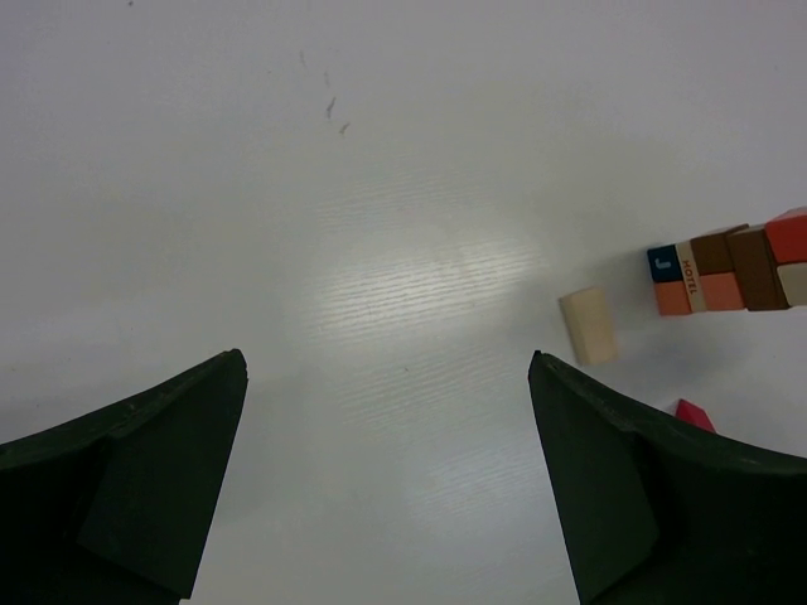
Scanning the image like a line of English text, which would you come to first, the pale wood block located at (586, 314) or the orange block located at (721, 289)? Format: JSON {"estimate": "the pale wood block"}
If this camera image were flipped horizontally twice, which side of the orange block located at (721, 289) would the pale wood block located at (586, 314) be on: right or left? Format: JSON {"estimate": "left"}
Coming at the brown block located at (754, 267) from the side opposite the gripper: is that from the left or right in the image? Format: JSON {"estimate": "right"}
